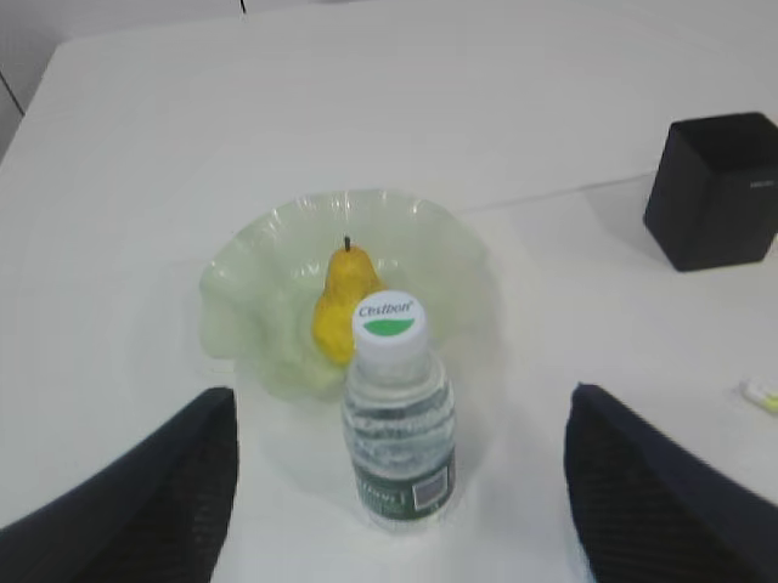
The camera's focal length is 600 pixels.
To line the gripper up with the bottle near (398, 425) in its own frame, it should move 1 mm to the right and 94 mm down.
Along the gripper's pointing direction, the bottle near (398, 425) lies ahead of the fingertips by 133 mm.
